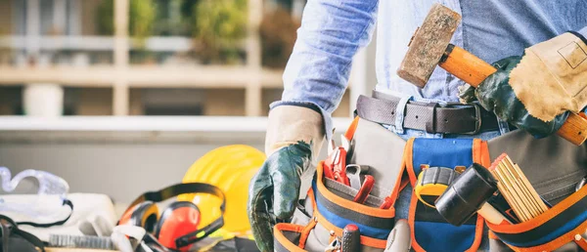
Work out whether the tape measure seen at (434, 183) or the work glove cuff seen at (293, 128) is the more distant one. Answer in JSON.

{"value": "work glove cuff"}

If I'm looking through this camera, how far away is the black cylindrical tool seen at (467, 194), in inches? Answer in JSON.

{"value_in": 64.6}

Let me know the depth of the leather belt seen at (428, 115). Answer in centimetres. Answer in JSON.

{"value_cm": 186.0}

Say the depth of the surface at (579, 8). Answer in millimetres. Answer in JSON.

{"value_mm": 1864}

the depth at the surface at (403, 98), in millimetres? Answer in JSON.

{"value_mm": 1914}

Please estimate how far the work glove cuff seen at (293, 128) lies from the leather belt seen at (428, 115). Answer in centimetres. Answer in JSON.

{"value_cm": 31.6}

